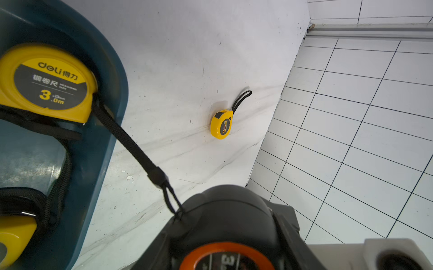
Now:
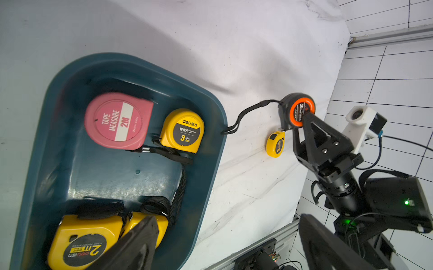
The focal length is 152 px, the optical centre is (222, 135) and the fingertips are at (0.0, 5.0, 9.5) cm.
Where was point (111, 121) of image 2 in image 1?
out of view
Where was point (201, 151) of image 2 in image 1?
[93, 121]
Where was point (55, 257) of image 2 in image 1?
out of view
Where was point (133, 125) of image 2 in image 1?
out of view
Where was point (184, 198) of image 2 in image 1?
[69, 189]
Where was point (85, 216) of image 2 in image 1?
out of view
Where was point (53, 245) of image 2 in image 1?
out of view
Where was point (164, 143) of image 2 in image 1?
[2, 99]
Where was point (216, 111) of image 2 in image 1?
[110, 59]
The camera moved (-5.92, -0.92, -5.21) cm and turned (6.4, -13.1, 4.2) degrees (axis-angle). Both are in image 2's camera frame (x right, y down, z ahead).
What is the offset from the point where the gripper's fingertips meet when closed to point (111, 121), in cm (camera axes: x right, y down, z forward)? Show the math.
Match in image 1: out of view, so can't triangulate
Depth by eye ≈ 15.8 cm
Right of the camera = (x - centre x) × depth / focal length = (111 - 222) × 15.8 / 152 = -11.5 cm
Down from the camera = (y - centre y) × depth / focal length = (121 - 135) × 15.8 / 152 = -1.5 cm
Offset = (right, down, depth) - fingertips = (-11.5, -1.5, 15.8) - (0.0, 5.0, 9.5) = (-11.5, -6.5, 6.3) cm
Between the fingers? no
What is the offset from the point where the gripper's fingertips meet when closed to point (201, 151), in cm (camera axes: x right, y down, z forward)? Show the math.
Match in image 1: (93, 121)
Lens distortion: small
Corrected for the turn = (93, 121) rotated by (-6.4, 13.1, -4.2) degrees = (144, 146)
Disparity in x = 144 - 201 = -57 px
Pixels from centre = 144 - 222 = -78 px
Depth = (focal length × move right - pixels from centre × move ahead) / disparity = (152 × (-5.92) - (-78) × (-5.21)) / (-57) = (-899.84 - 406.38) / (-57) = -1306.22 / (-57) = 22.9 cm
Right of the camera = (x - centre x) × depth / focal length = (201 - 222) × 22.9 / 152 = -3.2 cm
Down from the camera = (y - centre y) × depth / focal length = (151 - 135) × 22.9 / 152 = 2.4 cm
Offset = (right, down, depth) - fingertips = (-3.2, 2.4, 22.9) - (0.0, 5.0, 9.5) = (-3.2, -2.6, 13.4) cm
Between the fingers? no
